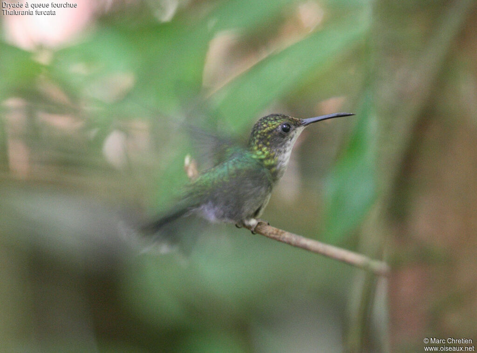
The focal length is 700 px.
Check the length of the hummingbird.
Best guess, 0.089 meters.
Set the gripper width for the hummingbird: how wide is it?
About 0.026 meters across.
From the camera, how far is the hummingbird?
0.269 meters or so.
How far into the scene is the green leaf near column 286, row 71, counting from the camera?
0.308 meters, roughly.
